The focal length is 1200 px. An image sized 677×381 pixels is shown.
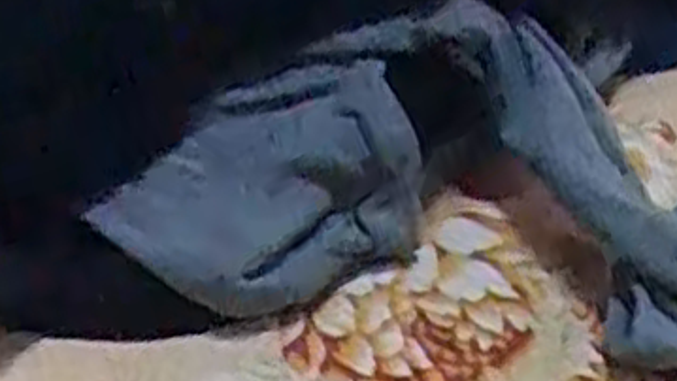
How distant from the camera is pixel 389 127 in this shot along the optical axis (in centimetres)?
74.2

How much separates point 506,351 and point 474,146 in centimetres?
12.8

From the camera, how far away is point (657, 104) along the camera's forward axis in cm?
89.3

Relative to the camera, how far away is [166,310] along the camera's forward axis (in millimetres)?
694

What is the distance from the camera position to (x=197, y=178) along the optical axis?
69.9 centimetres

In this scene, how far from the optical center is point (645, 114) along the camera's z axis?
2.896ft

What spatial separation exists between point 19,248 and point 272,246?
0.479ft

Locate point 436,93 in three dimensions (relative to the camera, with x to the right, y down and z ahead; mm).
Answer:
(60, -60, 741)

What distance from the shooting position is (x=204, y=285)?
0.699m

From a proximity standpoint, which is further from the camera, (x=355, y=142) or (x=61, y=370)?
(x=355, y=142)

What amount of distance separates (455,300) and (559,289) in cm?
6.7

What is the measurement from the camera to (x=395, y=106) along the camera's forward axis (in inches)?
29.26

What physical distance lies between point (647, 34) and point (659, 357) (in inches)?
12.13

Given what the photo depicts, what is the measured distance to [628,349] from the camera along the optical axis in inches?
27.56

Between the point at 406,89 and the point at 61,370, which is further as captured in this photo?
the point at 406,89

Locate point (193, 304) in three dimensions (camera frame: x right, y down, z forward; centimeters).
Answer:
(-8.4, 6.6, 69.8)

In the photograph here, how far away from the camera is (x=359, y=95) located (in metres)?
0.736

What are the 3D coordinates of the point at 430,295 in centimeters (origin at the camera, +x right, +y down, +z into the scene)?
(5.6, 6.4, 73.8)

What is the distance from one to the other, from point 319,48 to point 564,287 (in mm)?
212

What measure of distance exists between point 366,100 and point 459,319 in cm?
14.4
